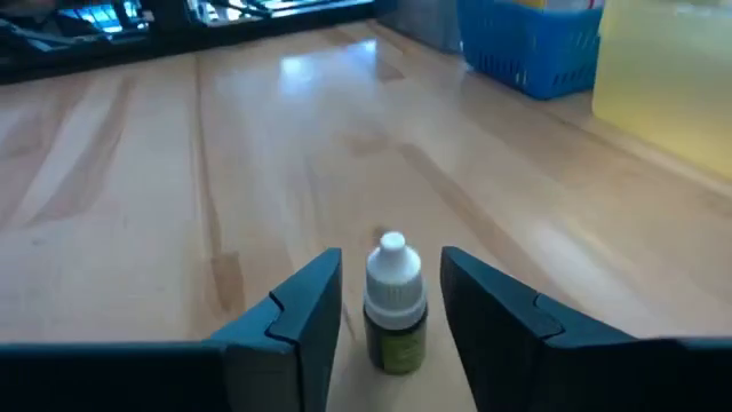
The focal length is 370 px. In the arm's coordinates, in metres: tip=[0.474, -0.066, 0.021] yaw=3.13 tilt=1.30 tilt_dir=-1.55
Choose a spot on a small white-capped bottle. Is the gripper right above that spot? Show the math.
Small white-capped bottle: at (395, 293)
Where the gripper would land: (404, 329)
Offset right in the picture ≈ -0.002 m
Offset up in the picture ≈ -0.014 m, ignoring height (the point only appears above the landing spot because of the viewpoint)
Picture right, in the arm's axes = (cos(yaw), sin(yaw)) = (cos(3.13), sin(3.13)) = (-1.000, 0.012)
Picture up, in the arm's axes = (-sin(yaw), cos(yaw)) = (-0.012, -1.000)
Move = offset right × picture right + offset up × picture up = -0.002 × (-1.000, 0.012) + (-0.014) × (-0.012, -1.000) = (0.002, 0.014) m
New position = tip + move = (0.474, -0.066) + (0.002, 0.014) = (0.476, -0.052) m
Distance to move = √(0.002² + 0.014²) = 0.014 m
Lined up (within 0.02 m)? 0.014 < 0.02, so yes
